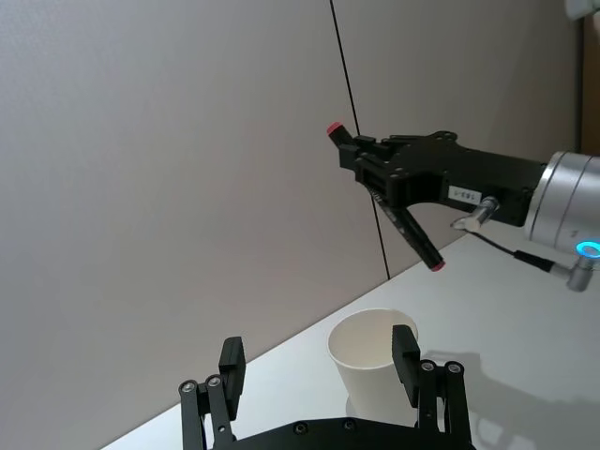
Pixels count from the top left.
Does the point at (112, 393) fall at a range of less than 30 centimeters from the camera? No.
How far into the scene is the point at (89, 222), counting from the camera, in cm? 40.4
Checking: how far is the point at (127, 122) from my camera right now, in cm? 40.4
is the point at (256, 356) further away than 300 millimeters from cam Yes.
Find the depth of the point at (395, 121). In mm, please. 578
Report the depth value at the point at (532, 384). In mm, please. 390
